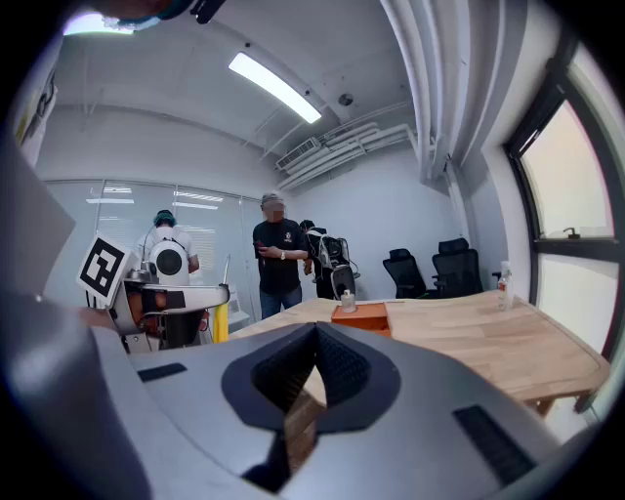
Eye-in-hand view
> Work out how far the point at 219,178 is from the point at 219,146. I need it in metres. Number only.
0.65
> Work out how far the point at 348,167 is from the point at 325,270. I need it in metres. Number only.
2.12
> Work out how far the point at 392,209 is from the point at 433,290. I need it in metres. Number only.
1.35
